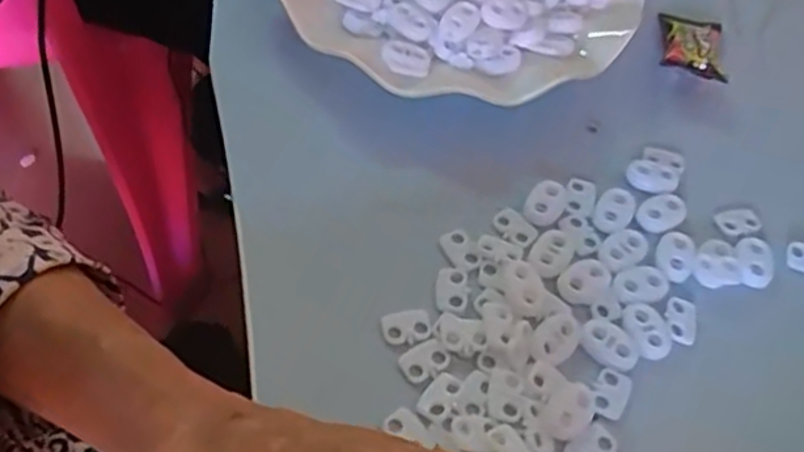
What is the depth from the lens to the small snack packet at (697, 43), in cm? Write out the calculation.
Opposite edges: (660, 13), (727, 82)
Physical size across the line of sight ~ 4.6 cm
Size in the image = sqrt((727 - 660)**2 + (82 - 13)**2) = 96 px
Focal length ~ 780 px
Distance from the camera = focal length * physical size / size in the image = 780 * 4.6 / 96 = 37.4 cm
